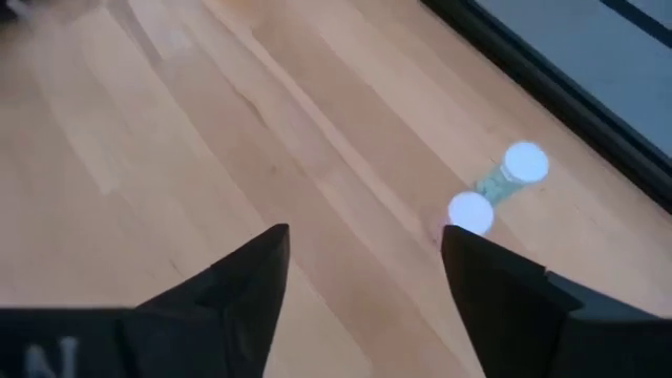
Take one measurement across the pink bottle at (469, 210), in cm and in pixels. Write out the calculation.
Real span ≈ 2.7 cm
Opposite edges: (449, 203), (494, 219)
Span in pixels = √((494 - 449)² + (219 - 203)²) = 48 px
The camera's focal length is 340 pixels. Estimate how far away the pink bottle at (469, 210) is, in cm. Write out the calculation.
Distance from the camera = focal length × real span / span in pixels = 340 × 2.7 / 48 = 19.1 cm
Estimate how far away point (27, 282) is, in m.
0.263
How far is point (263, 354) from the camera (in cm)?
8.3
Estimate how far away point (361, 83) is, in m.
0.305
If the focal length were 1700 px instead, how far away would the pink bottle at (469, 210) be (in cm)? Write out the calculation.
Distance from the camera = focal length × real span / span in pixels = 1700 × 2.7 / 48 = 95.6 cm
